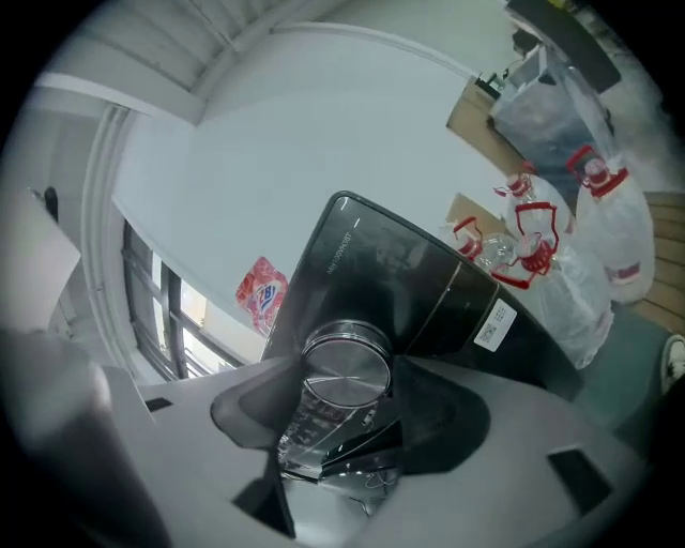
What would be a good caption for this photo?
A gripper reaches toward the silver knob of a glossy black appliance.
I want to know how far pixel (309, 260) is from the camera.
10.3 cm
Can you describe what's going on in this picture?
A wide, round-edged view shows a gripper close to a dark, glossy appliance with a round metallic knob. Clear plastic jugs with red caps and handles stand to the right, and a red packet with a blue and white logo lies on a pale surface. Windows and a white structure are visible toward the left.
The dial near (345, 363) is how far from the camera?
10.0 cm
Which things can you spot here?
Black appliance, metallic knob, clear jugs, red packet, white sticker, windows, part of a shoe
